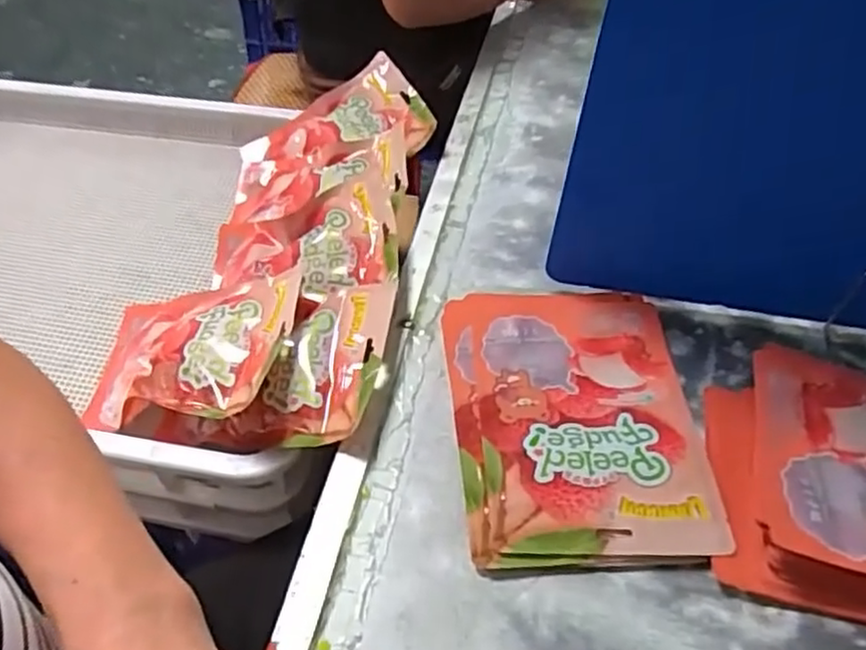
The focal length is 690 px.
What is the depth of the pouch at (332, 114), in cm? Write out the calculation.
Edges: (236, 101), (425, 101)
Real span ≈ 21.9 cm
Span in the image = 425 − 236 = 189 px
Distance = focal length × real span ÷ span in the image = 690 × 21.9 ÷ 189 = 80.0 cm
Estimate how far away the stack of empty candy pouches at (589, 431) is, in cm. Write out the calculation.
Edges: (445, 304), (732, 551)
Real span ≈ 28.6 cm
Span in the image = √((732 − 445)² + (551 − 304)²) = 379 px
Distance = focal length × real span ÷ span in the image = 690 × 28.6 ÷ 379 = 52.1 cm
